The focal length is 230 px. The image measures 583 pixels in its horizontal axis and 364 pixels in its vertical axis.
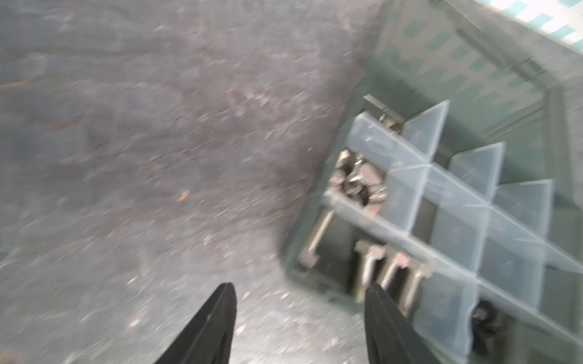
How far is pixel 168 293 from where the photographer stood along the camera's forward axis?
0.190m

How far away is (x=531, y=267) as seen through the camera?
222 mm

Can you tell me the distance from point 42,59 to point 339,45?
0.876 feet

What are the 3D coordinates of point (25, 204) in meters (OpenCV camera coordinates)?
(-0.188, 0.014, 0.173)

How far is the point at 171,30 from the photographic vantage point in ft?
0.693

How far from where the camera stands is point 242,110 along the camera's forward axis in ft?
0.721

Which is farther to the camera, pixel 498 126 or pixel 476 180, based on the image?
pixel 498 126

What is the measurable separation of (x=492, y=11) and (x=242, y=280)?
0.499m

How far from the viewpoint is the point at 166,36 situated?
20.9 centimetres

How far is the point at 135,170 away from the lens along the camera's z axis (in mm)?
193

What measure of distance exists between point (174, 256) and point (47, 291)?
79mm

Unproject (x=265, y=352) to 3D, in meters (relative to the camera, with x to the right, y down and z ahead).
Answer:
(-0.021, 0.130, 0.203)

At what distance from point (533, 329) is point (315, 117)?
320 millimetres

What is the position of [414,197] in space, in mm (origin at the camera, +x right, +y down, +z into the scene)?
(101, 11, 191)

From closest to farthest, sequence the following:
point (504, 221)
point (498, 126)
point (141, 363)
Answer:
point (141, 363) < point (504, 221) < point (498, 126)

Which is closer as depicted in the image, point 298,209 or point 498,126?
point 298,209

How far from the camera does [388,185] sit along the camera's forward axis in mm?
236

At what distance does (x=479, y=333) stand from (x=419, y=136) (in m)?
0.190

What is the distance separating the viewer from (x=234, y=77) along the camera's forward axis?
22.1 cm

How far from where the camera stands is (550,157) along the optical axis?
0.303 meters

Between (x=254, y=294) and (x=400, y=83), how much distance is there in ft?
0.737

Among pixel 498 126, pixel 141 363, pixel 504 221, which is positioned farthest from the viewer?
pixel 498 126

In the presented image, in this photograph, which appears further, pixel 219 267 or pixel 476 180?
pixel 476 180
